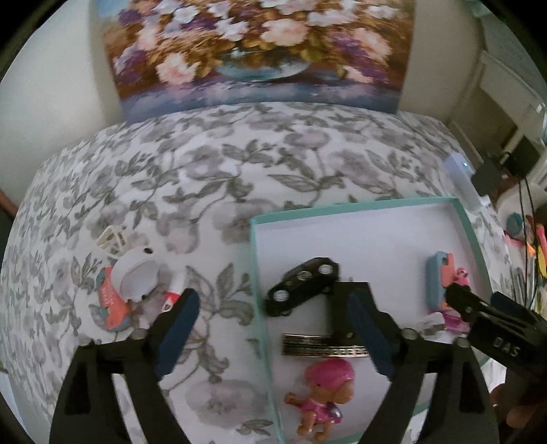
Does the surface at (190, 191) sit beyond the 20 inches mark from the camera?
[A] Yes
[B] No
[B] No

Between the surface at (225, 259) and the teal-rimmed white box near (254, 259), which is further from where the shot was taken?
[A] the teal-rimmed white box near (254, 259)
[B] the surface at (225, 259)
[B] the surface at (225, 259)

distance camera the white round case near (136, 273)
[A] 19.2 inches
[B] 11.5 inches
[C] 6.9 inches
[C] 6.9 inches

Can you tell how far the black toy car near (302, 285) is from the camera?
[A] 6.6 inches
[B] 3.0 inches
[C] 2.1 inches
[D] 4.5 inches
[A] 6.6 inches

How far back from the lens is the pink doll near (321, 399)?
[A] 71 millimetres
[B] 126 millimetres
[B] 126 millimetres

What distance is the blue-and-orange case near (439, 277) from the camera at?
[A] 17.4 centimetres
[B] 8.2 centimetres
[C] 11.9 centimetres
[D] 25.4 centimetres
[A] 17.4 centimetres

